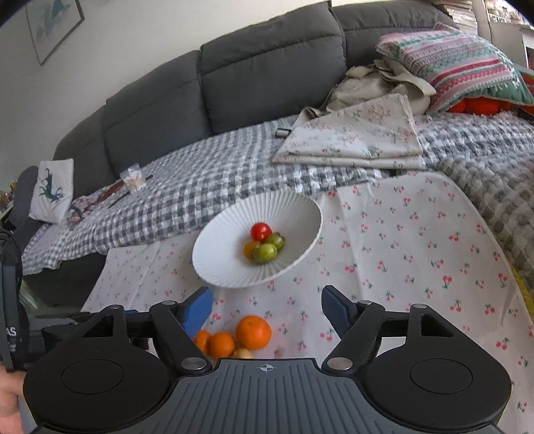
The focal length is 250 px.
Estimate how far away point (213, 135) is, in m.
0.96
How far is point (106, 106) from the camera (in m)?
1.01
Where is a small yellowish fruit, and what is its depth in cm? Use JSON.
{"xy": [243, 353], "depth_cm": 25.3}
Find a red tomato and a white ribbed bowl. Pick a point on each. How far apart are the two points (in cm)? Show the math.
Red tomato: pixel (261, 231), depth ~ 39.0 cm
White ribbed bowl: pixel (220, 254), depth ~ 40.3 cm
Offset in the image plane ~ 7.7 cm
Depth offset = 40.3 - 39.0 = 1.3 cm
Straight-line distance = sqrt(offset in the image plane**2 + depth offset**2) = sqrt(7.7**2 + 1.3**2) = 7.8 cm
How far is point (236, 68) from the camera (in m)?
0.80
